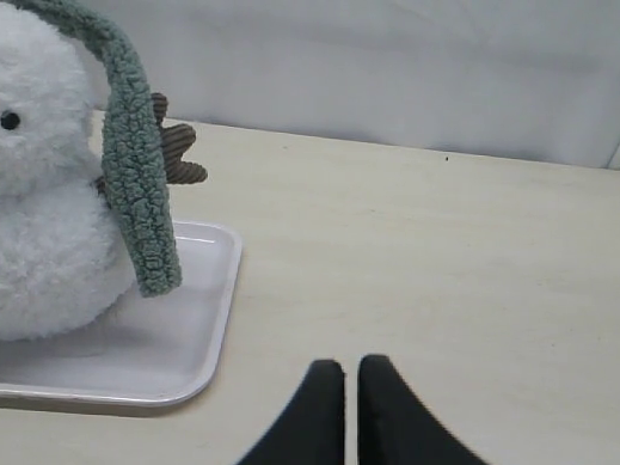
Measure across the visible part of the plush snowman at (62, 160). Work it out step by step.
Real size ≈ 16.9 cm
Edge pixels: (62, 34), (62, 332)
Size in the image = 332 - 34 = 298 px
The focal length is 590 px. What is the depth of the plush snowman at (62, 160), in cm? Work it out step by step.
Depth = focal length · real size / size in the image = 590 · 16.9 / 298 = 33.5 cm
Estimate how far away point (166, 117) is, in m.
0.692
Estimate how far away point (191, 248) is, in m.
0.480
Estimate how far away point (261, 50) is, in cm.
64.4
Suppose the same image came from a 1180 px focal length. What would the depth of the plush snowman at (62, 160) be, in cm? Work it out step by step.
Depth = focal length · real size / size in the image = 1180 · 16.9 / 298 = 66.9 cm
